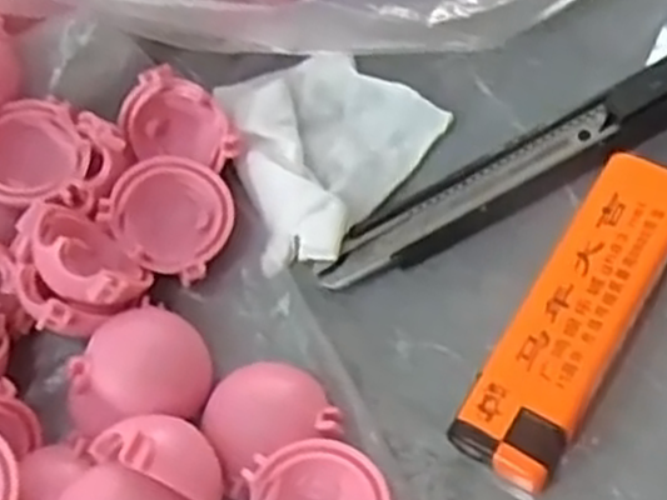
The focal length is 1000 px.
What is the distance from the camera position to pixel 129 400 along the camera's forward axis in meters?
0.23

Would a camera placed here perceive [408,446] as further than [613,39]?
No

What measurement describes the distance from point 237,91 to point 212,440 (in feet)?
0.33

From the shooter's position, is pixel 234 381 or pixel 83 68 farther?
pixel 83 68

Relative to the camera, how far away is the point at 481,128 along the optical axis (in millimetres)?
260

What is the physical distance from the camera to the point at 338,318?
0.24m

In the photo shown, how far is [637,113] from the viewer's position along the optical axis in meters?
0.24

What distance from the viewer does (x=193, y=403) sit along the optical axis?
232mm

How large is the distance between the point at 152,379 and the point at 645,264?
11.4 centimetres

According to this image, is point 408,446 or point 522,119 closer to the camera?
point 408,446

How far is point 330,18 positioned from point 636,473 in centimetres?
12.7

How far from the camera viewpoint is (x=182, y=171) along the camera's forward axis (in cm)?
25.4

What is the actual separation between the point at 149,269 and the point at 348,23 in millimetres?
77

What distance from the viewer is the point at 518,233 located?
243 mm

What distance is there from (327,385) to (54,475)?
2.47 inches

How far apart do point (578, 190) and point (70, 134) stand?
0.13 m

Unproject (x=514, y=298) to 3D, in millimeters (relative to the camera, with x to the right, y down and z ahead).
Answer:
(43, 12, 237)

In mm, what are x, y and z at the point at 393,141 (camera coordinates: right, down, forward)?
(16, -28, 259)

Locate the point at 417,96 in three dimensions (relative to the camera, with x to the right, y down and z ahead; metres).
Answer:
(0.022, -0.040, 0.262)

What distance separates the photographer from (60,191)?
0.25m

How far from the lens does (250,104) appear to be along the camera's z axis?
26.1 cm
